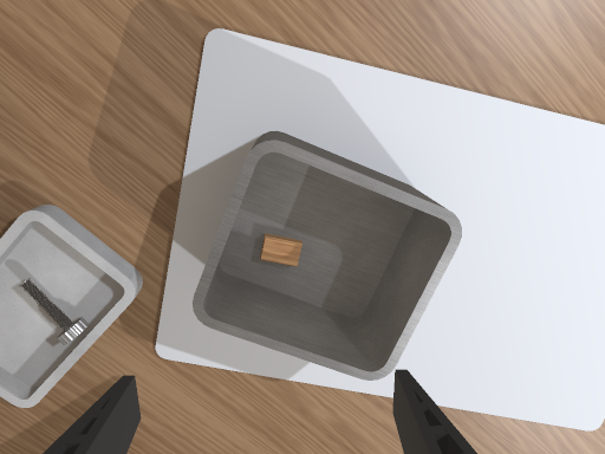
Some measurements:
Q1. Find the distance between the block at (280, 250) and the camera. Answer in m. Number only.
A1. 0.285

Q2. Say the depth of the bolt at (56, 313). Answer in m. Number only.
A2. 0.290

Q3. Could you check which is nearer to the camera, the point at (441, 246) or the tray at (62, 286)?
A3. point at (441, 246)

Q4. If you measured straight from the tray at (62, 286) to the bolt at (56, 313) with a ruler, what would you get? Answer in m. Number only.
A4. 0.018

